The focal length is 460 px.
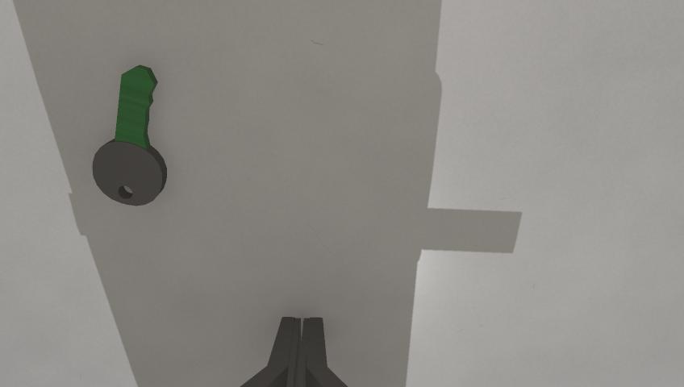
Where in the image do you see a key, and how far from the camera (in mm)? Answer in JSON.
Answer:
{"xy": [131, 145], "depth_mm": 121}

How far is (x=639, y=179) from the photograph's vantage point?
4.98 inches

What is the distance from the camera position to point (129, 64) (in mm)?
116

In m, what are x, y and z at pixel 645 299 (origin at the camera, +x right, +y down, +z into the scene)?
(0.095, 0.033, 0.144)

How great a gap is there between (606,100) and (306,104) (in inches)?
3.03

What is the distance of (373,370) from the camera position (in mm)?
159

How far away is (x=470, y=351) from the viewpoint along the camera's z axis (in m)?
0.155

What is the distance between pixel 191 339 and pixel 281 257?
47mm

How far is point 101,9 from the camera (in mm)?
110

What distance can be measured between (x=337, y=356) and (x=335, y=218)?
0.054 metres

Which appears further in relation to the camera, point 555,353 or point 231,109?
point 555,353

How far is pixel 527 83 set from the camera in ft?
0.380

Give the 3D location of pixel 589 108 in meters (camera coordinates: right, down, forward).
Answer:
(0.064, -0.022, 0.118)

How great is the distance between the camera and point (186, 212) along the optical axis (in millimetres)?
134

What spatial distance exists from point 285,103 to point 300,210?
0.032 metres

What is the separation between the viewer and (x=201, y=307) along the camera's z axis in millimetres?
149

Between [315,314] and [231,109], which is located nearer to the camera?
[231,109]
